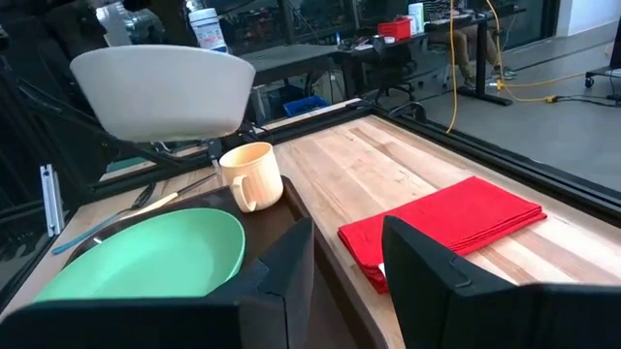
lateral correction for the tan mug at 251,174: Left.
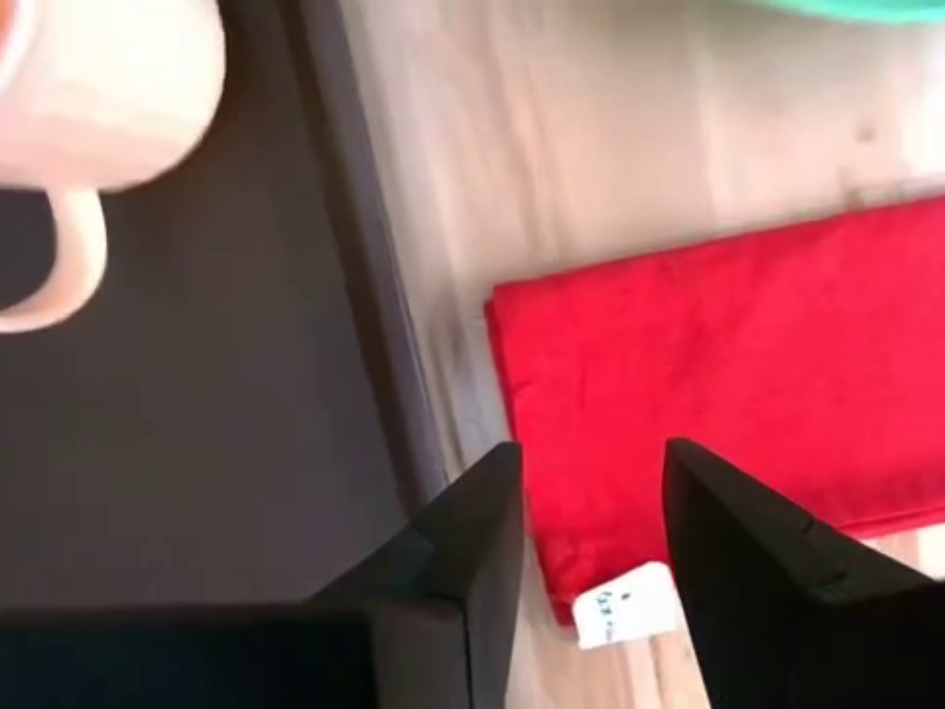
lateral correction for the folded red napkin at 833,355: Right.
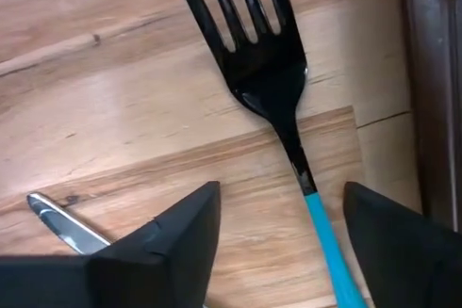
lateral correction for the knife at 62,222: Left.
